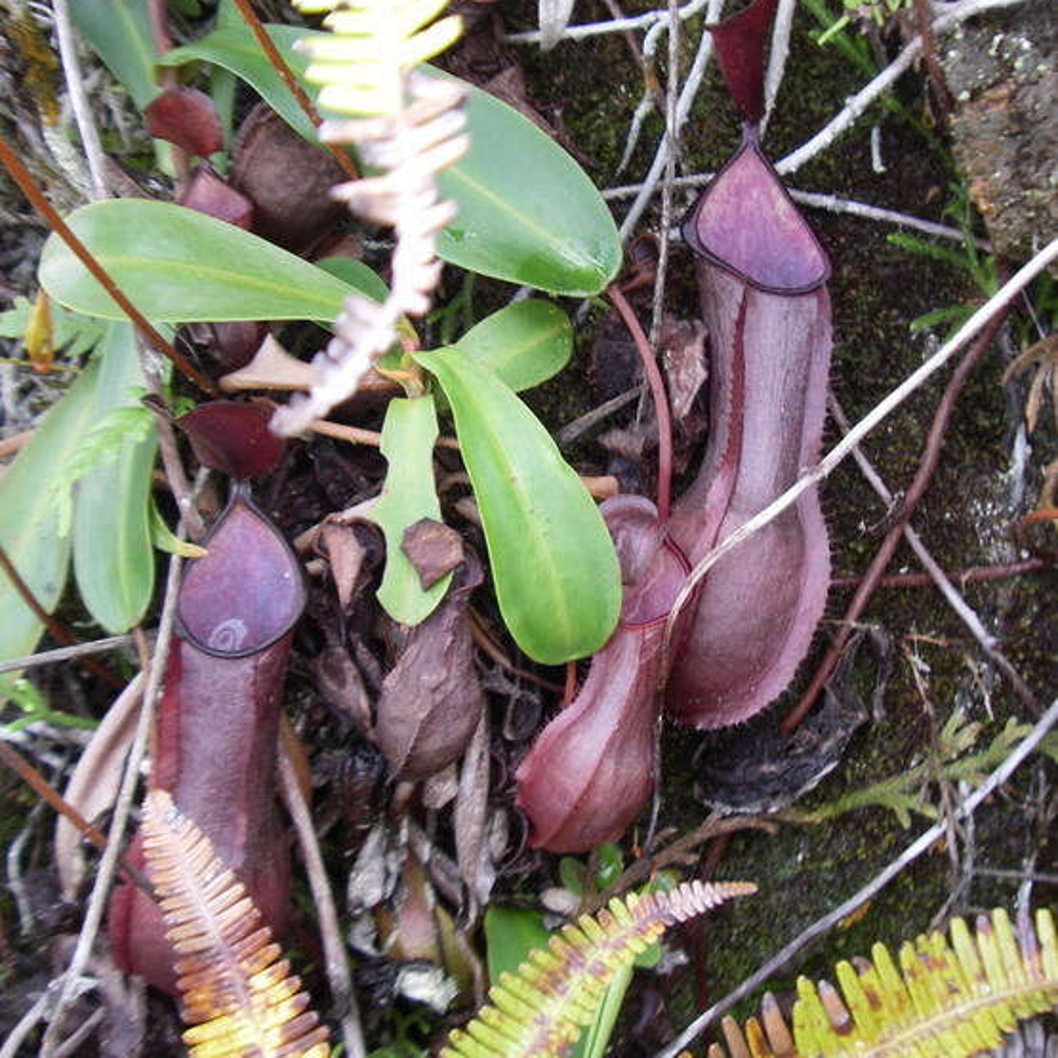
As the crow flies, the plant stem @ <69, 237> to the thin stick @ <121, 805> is 5.0 inches.
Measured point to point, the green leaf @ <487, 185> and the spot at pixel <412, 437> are 2.4 inches apart.
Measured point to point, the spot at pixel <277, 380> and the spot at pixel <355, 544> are 1.7 inches apart.
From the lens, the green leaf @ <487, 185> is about 15.0 inches away.
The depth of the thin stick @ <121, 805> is 14.3 inches.
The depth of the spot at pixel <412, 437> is 14.7 inches.
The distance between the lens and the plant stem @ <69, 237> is 13.7 inches.
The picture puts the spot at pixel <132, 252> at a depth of 14.4 inches.
